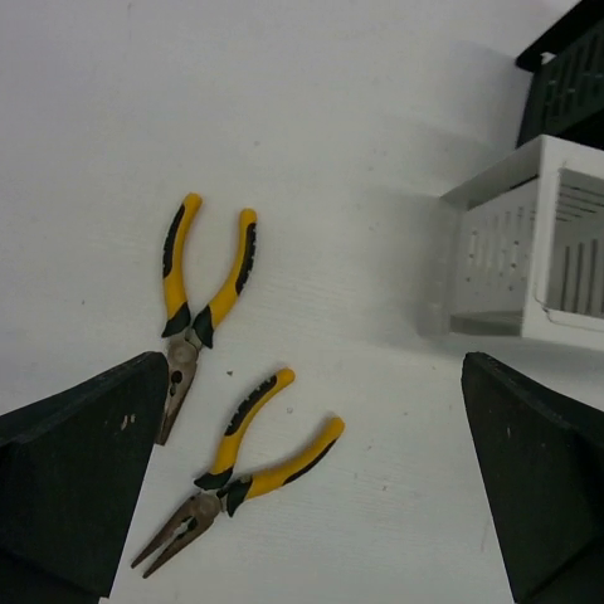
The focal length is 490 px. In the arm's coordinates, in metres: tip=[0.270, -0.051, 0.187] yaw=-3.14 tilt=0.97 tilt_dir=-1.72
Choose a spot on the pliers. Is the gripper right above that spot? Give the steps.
Pliers: pixel (223, 493)
Spot straight below the gripper: (261, 352)
Gap right in the image ~ -0.025 m
Gap up in the image ~ -0.093 m
Image right, in the arm's axes = (cos(yaw), sin(yaw)) = (cos(-3.14), sin(-3.14)) = (-1.000, -0.002)
Image up, in the arm's axes = (-sin(yaw), cos(yaw)) = (0.002, -1.000)
Move = gap right * image right + gap up * image up = -0.025 * (-1.000, -0.002) + (-0.093) * (0.002, -1.000) = (0.025, 0.093) m
Goal = tip + move = (0.270, -0.051) + (0.025, 0.093) = (0.295, 0.042) m
Length of the move = sqrt(0.025**2 + 0.093**2) = 0.096 m
Lined up (within 0.02 m)? 0.096 >= 0.02, so no
